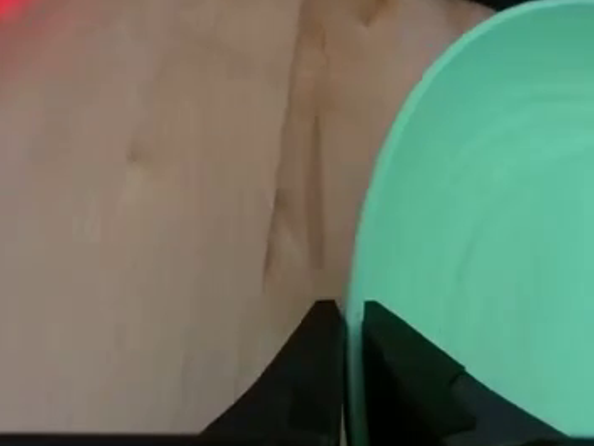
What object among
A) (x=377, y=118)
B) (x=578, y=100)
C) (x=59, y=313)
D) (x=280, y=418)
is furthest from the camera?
(x=377, y=118)

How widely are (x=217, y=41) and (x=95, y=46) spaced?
4.4cm

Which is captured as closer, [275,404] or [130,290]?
[275,404]

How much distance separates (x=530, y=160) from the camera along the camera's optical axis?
0.493 feet

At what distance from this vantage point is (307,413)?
0.204ft

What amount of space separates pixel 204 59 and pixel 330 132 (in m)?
0.05

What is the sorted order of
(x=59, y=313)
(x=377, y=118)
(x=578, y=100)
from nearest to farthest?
(x=59, y=313) < (x=578, y=100) < (x=377, y=118)

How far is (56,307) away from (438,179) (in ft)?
0.33

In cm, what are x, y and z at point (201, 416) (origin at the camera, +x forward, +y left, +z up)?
(12.9, 2.3, -4.6)

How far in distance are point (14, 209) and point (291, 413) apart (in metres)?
0.11

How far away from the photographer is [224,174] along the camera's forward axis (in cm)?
17.0

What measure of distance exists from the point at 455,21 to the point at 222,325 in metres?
0.20

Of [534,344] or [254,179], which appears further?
[254,179]

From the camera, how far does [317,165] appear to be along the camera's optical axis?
0.18 m

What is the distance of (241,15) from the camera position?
0.21 metres

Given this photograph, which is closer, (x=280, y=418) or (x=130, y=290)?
(x=280, y=418)

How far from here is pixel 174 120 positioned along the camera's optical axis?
0.18m

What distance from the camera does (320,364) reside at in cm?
7.6

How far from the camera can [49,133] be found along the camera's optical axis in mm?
159

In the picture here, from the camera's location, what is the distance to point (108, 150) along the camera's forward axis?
0.16m

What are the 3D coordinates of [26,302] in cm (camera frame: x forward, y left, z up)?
(13.0, 6.6, -1.9)

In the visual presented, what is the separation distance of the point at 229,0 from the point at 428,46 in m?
0.09

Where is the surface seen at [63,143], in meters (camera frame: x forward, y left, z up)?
(0.158, 0.068, 0.023)
